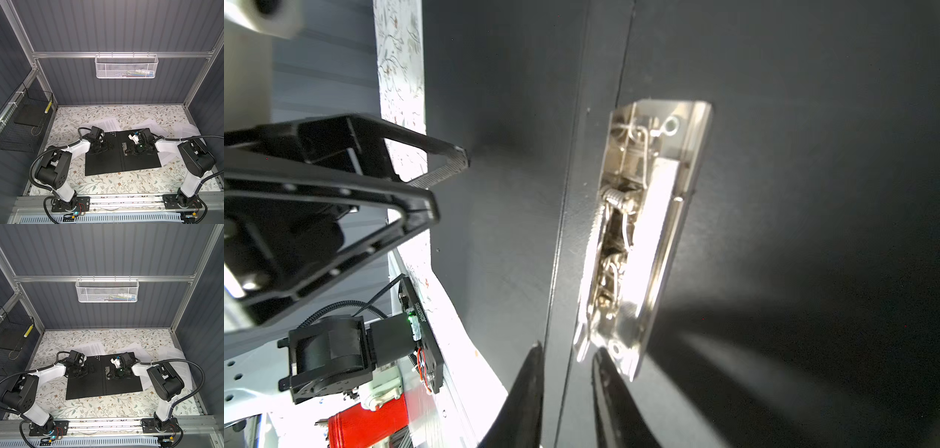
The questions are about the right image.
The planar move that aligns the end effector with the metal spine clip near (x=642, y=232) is 2.7 cm right and 4.3 cm up.
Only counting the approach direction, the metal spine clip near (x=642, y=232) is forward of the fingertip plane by 1.5 cm.
